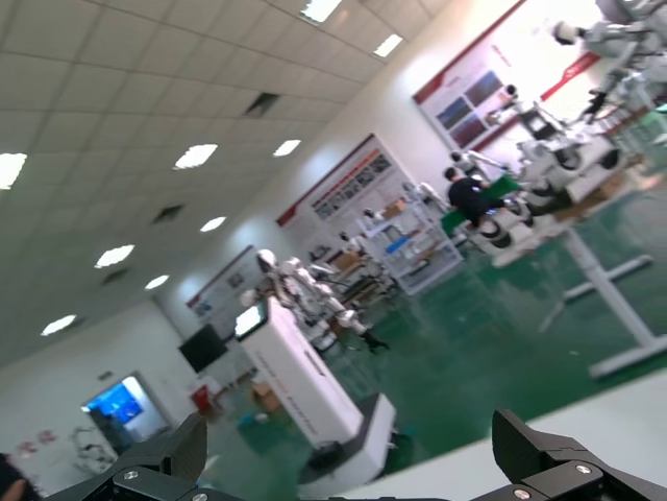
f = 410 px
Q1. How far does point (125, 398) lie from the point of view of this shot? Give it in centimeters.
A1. 658.3 cm.

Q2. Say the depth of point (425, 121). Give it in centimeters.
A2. 626.2 cm.

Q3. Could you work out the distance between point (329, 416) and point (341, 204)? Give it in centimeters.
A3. 486.4 cm.

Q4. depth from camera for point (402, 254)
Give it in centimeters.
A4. 583.1 cm.

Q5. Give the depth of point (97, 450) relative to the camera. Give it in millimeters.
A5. 6372 mm.

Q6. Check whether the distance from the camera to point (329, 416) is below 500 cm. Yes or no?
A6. Yes.

